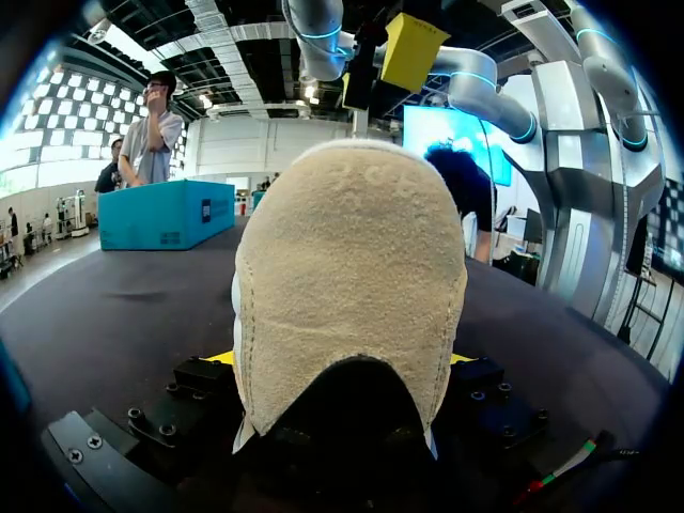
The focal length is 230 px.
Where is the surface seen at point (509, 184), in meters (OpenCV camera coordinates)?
(1.446, -0.661, 1.452)

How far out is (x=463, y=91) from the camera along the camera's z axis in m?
0.356

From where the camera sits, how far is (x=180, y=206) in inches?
13.61

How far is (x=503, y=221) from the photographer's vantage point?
7.901 ft

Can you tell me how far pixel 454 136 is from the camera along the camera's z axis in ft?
5.079

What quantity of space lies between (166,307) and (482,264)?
572 millimetres

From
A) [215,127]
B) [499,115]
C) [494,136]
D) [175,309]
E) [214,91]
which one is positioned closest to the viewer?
[175,309]

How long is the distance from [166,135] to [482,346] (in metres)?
1.472

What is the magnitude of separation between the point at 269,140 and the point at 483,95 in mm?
7085

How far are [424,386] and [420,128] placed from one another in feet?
7.025

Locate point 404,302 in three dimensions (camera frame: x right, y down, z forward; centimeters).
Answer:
(1.7, 1.1, 5.6)

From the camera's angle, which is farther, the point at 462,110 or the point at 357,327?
the point at 462,110

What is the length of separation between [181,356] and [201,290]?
0.120 meters

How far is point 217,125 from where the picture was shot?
5429 millimetres

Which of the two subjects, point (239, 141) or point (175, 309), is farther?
point (239, 141)

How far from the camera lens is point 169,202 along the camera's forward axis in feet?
1.106

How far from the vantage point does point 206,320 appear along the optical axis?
173 millimetres

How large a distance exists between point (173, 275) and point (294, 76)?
20.396 ft

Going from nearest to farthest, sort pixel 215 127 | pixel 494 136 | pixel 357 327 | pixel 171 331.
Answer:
pixel 357 327
pixel 171 331
pixel 494 136
pixel 215 127

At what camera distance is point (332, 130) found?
20.984 ft

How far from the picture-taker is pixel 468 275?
0.363 meters

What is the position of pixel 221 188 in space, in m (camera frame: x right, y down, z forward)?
(-0.332, -0.205, 0.549)
